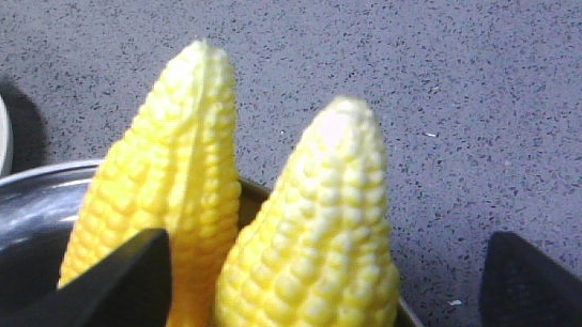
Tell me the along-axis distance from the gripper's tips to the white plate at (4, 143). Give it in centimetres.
20.7cm
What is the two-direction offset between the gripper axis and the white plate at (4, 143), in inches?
7.8in left / 2.0in down
